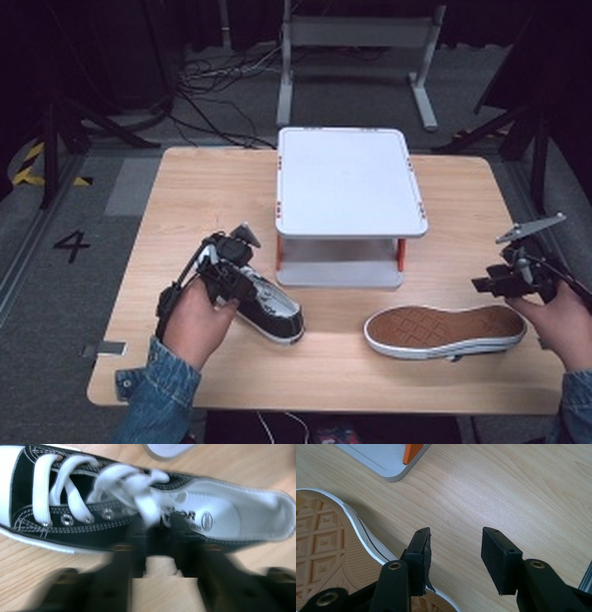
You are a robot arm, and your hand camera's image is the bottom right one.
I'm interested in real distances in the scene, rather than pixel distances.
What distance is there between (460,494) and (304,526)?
17.5 centimetres

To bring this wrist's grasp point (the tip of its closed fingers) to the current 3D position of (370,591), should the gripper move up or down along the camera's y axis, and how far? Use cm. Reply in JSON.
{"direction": "down", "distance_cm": 2.0}

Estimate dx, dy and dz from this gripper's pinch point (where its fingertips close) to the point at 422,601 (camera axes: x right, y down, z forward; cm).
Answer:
(-2.6, 5.2, 0.7)

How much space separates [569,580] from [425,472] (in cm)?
23.7

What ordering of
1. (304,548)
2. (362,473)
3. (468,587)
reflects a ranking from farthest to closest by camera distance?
(362,473) → (468,587) → (304,548)

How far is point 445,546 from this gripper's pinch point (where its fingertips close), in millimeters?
86

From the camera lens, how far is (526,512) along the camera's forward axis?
209mm

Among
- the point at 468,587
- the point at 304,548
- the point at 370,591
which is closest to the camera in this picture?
the point at 370,591

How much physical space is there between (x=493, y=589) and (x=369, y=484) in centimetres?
21.4

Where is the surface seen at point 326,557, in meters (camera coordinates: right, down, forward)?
(-0.101, 0.026, 0.129)

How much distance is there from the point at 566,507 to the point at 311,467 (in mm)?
363

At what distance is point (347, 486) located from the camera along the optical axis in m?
0.21

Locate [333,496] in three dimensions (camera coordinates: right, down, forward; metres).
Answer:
(-0.118, -0.033, 0.160)

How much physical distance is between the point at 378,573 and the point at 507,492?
0.19 metres

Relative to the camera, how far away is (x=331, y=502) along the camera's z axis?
0.16 meters

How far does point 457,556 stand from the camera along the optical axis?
0.637 feet

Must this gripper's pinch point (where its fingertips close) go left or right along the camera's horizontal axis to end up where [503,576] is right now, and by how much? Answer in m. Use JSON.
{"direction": "right", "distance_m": 0.020}

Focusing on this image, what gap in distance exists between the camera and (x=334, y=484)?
8.17 inches

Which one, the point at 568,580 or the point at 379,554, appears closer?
the point at 379,554

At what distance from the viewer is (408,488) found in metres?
0.21

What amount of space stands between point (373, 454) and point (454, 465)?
0.11m

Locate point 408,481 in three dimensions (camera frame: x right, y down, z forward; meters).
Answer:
(-0.049, -0.065, 0.212)

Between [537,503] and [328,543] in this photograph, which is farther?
[537,503]

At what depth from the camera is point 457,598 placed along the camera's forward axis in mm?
184

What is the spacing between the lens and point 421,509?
20.5cm

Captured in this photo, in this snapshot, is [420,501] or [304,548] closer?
[304,548]

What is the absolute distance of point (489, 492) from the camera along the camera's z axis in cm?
21.3
